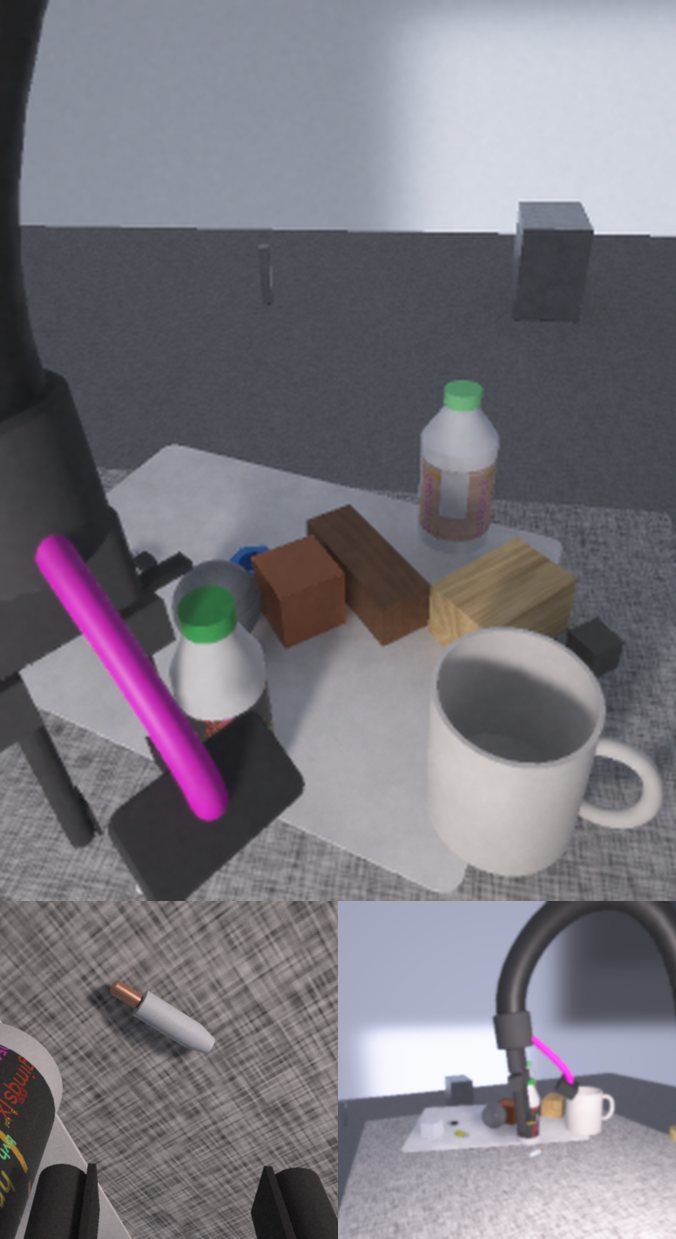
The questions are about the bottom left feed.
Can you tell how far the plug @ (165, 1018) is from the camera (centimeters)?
13.6
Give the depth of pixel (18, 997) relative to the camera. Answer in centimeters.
14.0
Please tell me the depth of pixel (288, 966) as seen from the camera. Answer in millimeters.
139
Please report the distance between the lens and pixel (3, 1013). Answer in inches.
5.6
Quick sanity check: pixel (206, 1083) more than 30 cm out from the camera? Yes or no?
no
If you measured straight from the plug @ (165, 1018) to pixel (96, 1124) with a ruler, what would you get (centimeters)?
6.0
